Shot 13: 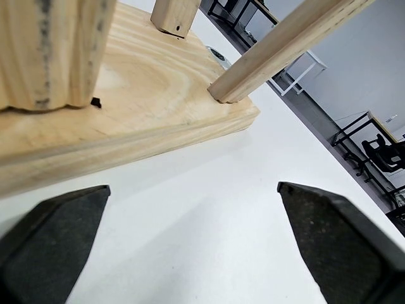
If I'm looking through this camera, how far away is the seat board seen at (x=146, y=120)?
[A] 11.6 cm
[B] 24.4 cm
A
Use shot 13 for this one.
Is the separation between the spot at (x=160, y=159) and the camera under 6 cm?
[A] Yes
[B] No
B
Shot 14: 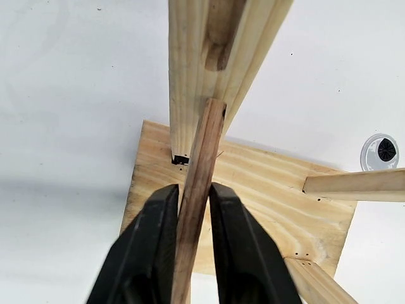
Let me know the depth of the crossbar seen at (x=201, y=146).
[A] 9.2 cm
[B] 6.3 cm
A
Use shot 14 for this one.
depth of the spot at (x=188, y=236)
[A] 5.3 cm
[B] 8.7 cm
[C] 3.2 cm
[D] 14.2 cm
B
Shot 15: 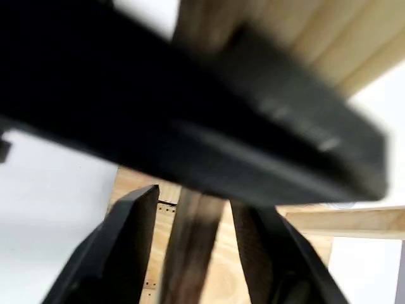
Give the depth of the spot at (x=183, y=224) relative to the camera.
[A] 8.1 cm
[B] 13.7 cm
A
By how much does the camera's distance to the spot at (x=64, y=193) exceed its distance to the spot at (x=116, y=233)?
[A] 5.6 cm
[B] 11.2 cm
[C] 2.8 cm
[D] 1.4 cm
B
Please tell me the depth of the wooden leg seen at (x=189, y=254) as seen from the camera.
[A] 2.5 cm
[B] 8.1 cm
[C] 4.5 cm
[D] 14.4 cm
B
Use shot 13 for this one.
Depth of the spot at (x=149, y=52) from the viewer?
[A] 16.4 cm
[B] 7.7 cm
A
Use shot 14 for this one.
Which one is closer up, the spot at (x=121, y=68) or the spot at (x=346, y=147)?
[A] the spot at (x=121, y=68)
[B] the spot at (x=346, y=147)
A
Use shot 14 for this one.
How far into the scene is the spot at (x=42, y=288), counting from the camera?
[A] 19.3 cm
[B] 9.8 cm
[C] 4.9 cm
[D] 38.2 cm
A
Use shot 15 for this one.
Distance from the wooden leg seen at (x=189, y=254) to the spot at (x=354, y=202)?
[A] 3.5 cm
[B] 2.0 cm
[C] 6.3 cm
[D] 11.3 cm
C
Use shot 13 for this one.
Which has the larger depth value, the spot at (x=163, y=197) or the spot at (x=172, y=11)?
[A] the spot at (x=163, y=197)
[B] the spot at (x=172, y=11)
B
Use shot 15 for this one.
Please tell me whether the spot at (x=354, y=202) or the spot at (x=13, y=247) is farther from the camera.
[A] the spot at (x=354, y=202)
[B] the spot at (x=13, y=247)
B
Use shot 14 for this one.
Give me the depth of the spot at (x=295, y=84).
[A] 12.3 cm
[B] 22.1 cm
B
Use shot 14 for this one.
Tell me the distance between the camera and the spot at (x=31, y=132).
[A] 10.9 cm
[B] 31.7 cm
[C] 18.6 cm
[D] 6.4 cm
C
